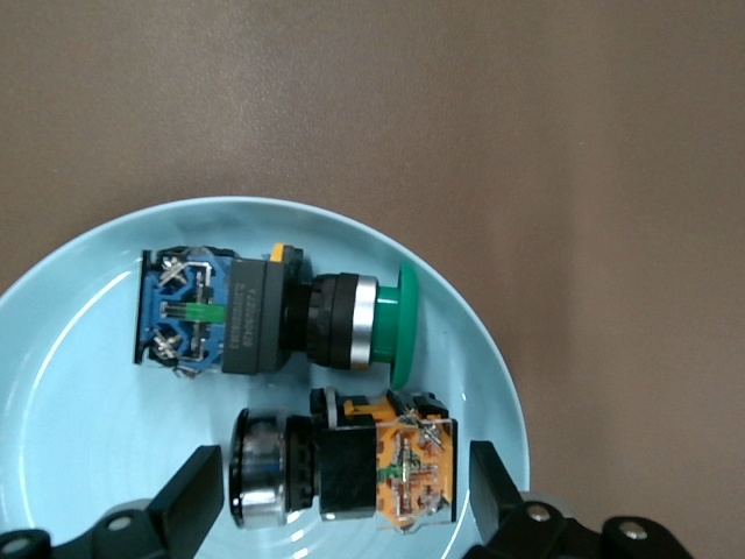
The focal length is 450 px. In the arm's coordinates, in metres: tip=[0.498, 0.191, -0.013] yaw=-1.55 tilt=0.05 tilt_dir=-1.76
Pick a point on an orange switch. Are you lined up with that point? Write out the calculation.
Orange switch: at (349, 467)
Spot straight below the gripper: (347, 455)
Gap right in the picture ≈ 0.001 m
Gap up in the picture ≈ 0.012 m, after correcting for the viewing angle (in raw pixels, the point is below the landing spot)
Picture right, in the arm's axes = (cos(yaw), sin(yaw)) = (cos(-1.55), sin(-1.55)) = (0.021, -1.000)
Picture up, in the arm's axes = (-sin(yaw), cos(yaw)) = (1.000, 0.021)
Move = gap right * picture right + gap up * picture up = 0.001 * (0.021, -1.000) + 0.012 * (1.000, 0.021) = (0.012, -0.001) m
Target = tip + move = (0.498, 0.191) + (0.012, -0.001) = (0.510, 0.190) m
Distance to move = sqrt(0.012^2 + (-0.001)^2) = 0.012 m
Lined up (within 0.02 m)? 0.012 < 0.02, so yes
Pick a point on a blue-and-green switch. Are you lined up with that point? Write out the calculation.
Blue-and-green switch: at (274, 318)
Spot straight below the gripper: (347, 455)
Gap right in the picture ≈ -0.019 m
Gap up in the picture ≈ 0.057 m
Picture right, in the arm's axes = (cos(yaw), sin(yaw)) = (cos(-1.55), sin(-1.55)) = (0.021, -1.000)
Picture up, in the arm's axes = (-sin(yaw), cos(yaw)) = (1.000, 0.021)
Move = gap right * picture right + gap up * picture up = -0.019 * (0.021, -1.000) + 0.057 * (1.000, 0.021) = (0.057, 0.020) m
Target = tip + move = (0.498, 0.191) + (0.057, 0.020) = (0.555, 0.211) m
Distance to move = sqrt(0.057^2 + 0.020^2) = 0.060 m
Lined up (within 0.02 m)? 0.060 >= 0.02, so no
